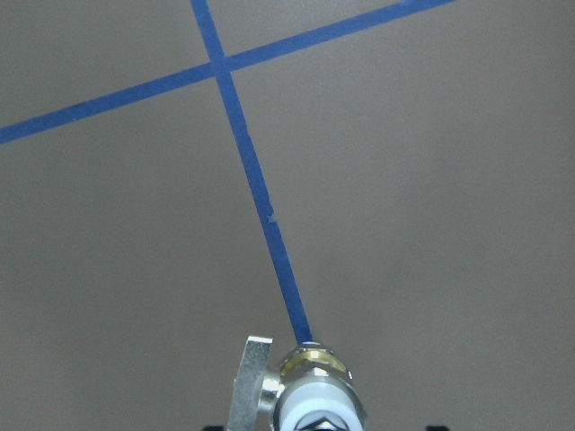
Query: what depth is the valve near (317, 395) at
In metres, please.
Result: about 0.168 m
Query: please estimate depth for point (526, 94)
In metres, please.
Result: about 0.261 m
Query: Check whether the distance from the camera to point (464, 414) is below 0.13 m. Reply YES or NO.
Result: NO
